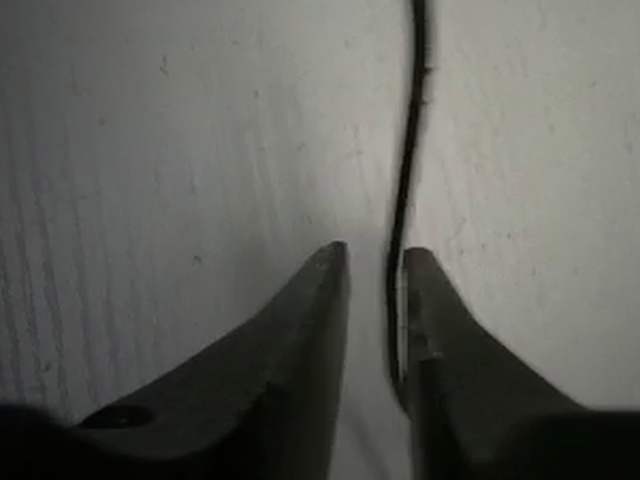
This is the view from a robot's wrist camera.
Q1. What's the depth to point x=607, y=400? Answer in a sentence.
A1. It's about 7.1 in away.

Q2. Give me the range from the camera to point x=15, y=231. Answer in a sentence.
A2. That's 6.6 in.

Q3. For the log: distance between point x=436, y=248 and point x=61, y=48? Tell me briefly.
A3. Estimated: 3.3 in.

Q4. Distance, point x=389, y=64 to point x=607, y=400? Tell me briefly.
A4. About 3.4 in apart.

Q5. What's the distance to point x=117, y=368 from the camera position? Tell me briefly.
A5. Roughly 6.8 in from the viewpoint.

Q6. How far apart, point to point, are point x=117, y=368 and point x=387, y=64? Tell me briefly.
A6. 3.2 in

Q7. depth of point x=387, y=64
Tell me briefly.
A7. Depth: 6.7 in.

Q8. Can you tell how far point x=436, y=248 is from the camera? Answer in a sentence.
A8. I'd estimate 6.9 in.

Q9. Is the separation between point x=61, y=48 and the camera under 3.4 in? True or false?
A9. false

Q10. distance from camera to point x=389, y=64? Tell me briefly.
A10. 6.7 in from the camera.

